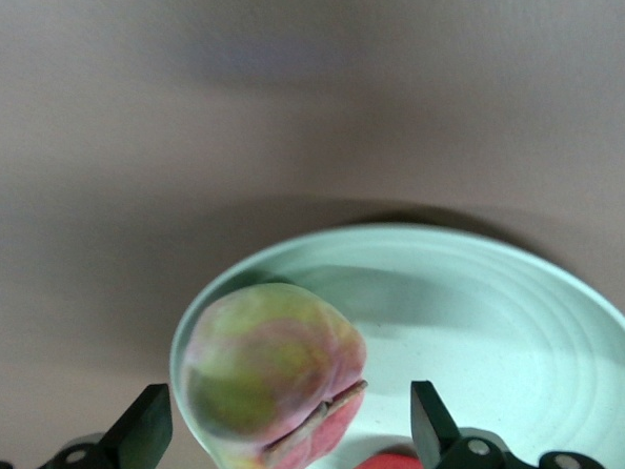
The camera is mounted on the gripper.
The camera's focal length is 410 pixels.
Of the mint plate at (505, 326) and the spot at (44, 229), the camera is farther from the spot at (44, 229).
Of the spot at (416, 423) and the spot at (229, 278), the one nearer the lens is the spot at (416, 423).
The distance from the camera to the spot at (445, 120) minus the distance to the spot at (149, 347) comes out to -0.09 meters.
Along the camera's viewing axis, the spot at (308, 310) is 0.15 meters out.
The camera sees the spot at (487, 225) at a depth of 0.16 meters.
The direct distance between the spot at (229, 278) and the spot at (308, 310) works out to 0.04 meters.
